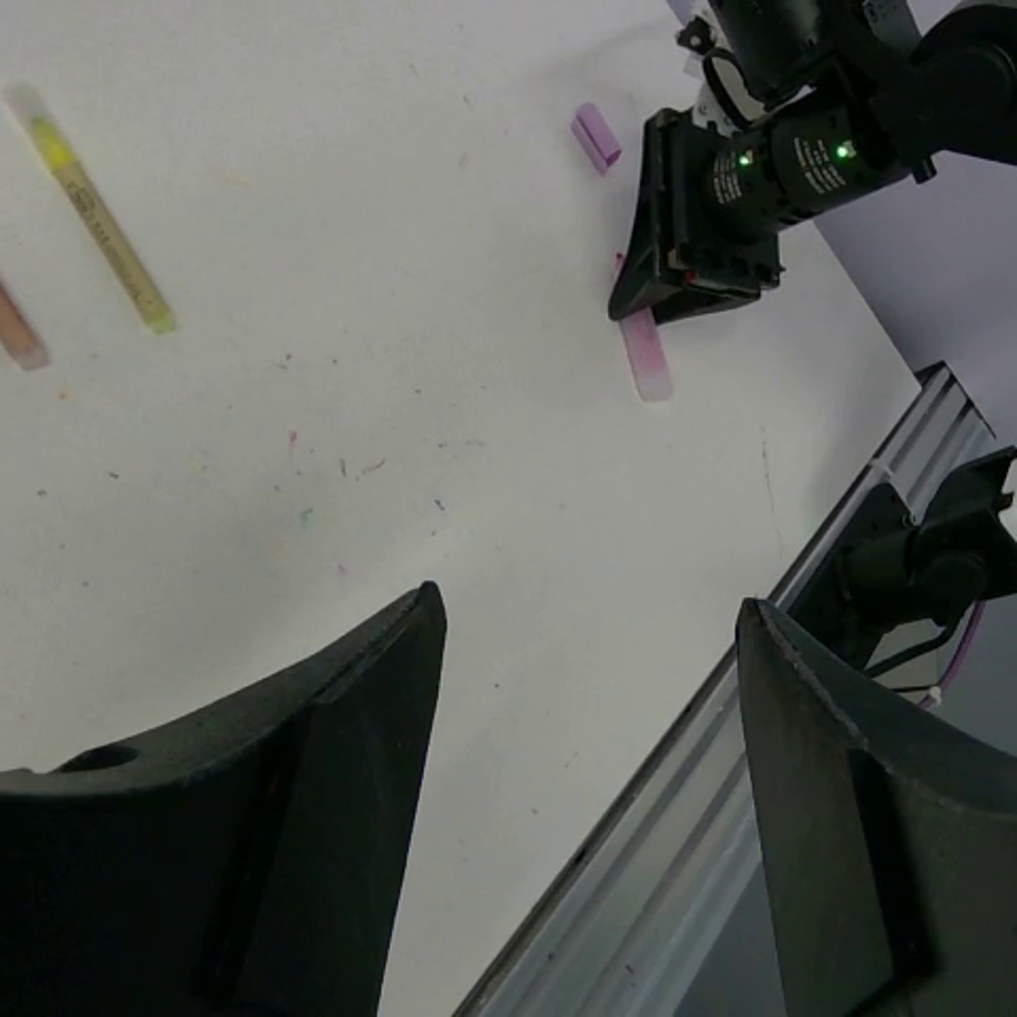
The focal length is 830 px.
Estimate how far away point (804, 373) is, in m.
0.65
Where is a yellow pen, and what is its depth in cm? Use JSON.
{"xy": [60, 157], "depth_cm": 36.7}
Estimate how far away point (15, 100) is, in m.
0.36
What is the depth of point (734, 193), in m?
0.45
